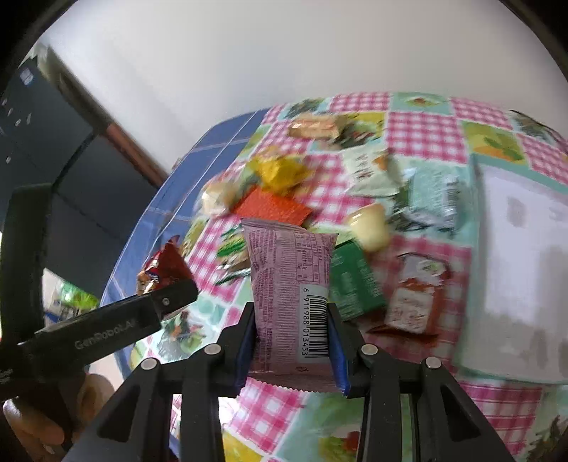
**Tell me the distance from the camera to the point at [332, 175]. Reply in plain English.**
Looking through the camera, the point at [332, 175] is about 0.278 m away.

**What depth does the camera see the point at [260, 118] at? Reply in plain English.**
The camera is separated from the point at [260, 118] by 0.477 m.

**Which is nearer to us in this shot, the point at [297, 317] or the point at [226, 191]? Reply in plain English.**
The point at [297, 317] and the point at [226, 191] differ in depth, and the closer of them is the point at [297, 317].

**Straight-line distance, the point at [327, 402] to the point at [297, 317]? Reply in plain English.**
Going straight from the point at [327, 402] to the point at [297, 317] covers 0.113 m.

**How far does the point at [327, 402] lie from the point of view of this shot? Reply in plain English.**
The estimated depth of the point at [327, 402] from the camera is 0.150 m.

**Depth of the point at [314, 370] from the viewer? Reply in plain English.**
In camera coordinates, the point at [314, 370] has a depth of 0.090 m.

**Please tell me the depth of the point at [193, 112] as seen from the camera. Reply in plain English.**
The point at [193, 112] is at a depth of 0.648 m.

